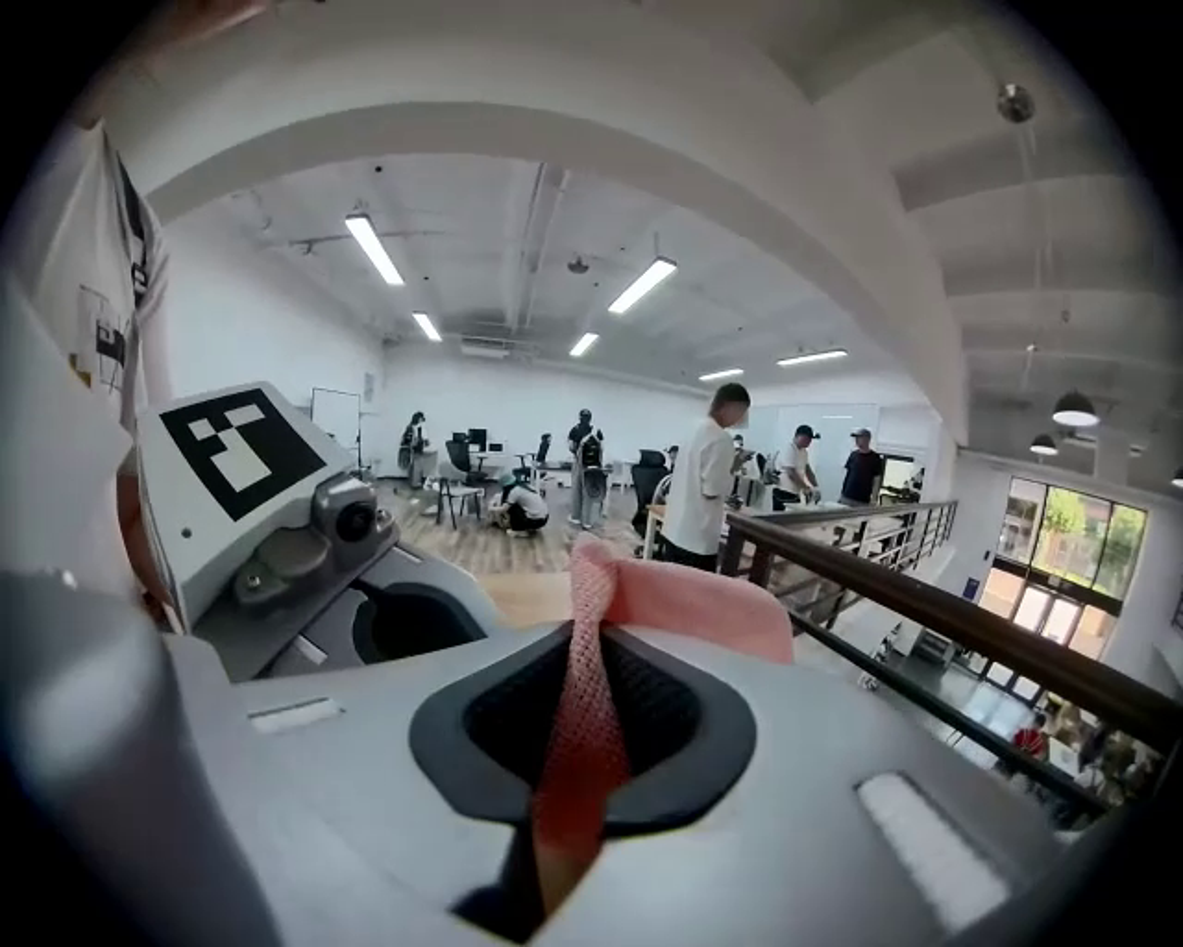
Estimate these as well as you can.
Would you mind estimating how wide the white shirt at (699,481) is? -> 30.1 centimeters
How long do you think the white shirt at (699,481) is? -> 68.9 centimeters
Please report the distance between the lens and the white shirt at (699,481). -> 134.3 centimeters
